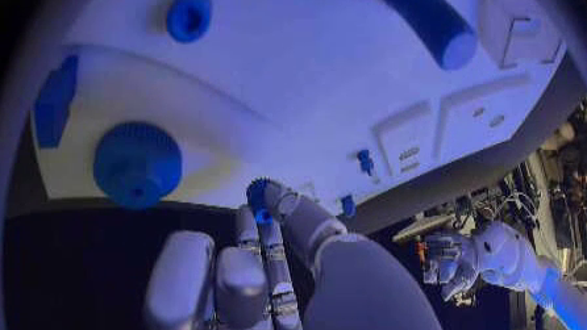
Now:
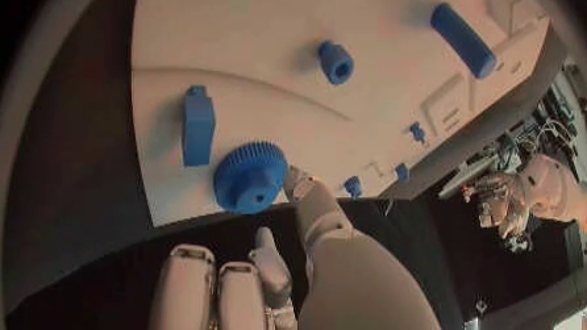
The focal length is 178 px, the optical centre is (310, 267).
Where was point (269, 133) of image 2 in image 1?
[151, 115]
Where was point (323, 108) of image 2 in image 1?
[221, 92]
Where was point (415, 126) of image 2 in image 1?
[363, 154]
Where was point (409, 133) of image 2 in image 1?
[356, 160]
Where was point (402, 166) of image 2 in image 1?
[348, 198]
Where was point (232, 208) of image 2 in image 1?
[112, 196]
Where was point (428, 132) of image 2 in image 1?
[380, 166]
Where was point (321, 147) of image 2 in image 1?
[230, 147]
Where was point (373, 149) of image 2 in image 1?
[306, 167]
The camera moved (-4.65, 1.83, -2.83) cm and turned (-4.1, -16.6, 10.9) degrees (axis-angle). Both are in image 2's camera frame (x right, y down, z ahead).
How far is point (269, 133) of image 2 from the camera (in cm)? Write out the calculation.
In image 1: (151, 115)
Lens distortion: too large to triangulate
Depth ≈ 10.3 cm
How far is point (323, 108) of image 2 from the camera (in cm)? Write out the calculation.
In image 1: (221, 92)
Lens distortion: too large to triangulate
Depth ≈ 10.2 cm
